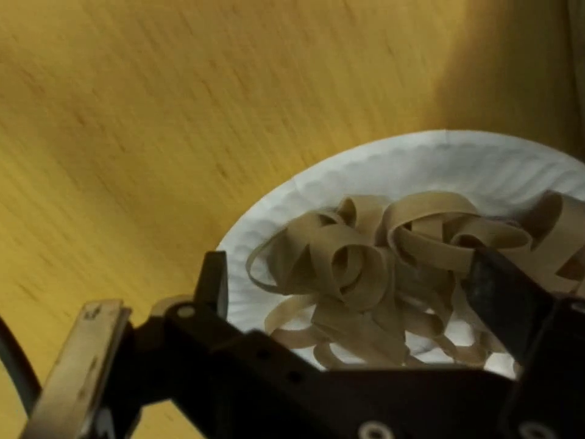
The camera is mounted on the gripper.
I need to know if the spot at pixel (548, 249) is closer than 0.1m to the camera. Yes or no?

No

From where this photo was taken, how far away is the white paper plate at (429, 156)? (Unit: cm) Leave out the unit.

19.2

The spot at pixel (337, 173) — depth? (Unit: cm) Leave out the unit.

19.6

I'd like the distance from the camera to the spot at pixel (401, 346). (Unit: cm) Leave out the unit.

22.7

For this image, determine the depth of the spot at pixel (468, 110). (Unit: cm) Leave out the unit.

18.9

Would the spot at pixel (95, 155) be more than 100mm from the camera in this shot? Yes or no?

Yes

